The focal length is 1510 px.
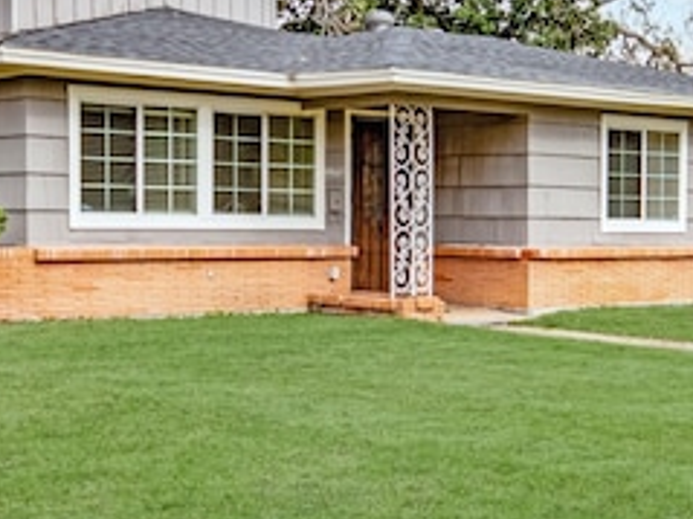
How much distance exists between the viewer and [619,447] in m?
7.79

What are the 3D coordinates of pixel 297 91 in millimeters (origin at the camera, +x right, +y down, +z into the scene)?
(-529, -1809, 16419)

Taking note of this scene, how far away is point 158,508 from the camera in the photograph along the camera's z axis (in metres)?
6.44

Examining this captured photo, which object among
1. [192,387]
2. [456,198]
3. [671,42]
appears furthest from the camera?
[671,42]

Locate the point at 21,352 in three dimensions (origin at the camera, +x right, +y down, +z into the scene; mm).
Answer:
(-2472, 710, 11521)

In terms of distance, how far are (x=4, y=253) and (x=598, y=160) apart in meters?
7.35

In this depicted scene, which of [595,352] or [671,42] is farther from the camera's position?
[671,42]

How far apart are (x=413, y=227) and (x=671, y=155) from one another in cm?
439

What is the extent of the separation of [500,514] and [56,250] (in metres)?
9.46

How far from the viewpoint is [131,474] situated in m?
7.09

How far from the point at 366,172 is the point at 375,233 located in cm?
74

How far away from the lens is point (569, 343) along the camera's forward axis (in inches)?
524

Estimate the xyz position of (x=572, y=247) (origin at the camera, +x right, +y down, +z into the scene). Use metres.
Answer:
(2.67, -0.13, 17.77)

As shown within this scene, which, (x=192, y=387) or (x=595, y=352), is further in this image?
(x=595, y=352)

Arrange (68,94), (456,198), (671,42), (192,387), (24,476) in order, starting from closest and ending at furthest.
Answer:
(24,476) → (192,387) → (68,94) → (456,198) → (671,42)

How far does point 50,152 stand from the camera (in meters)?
15.2

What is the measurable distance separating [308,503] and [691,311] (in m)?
11.9

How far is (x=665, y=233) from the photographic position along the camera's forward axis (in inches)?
753

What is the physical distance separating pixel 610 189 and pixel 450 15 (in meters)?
13.2

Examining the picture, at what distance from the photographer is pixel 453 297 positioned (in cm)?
1823

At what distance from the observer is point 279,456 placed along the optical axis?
24.5 feet

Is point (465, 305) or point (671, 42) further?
point (671, 42)

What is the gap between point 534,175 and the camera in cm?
1741
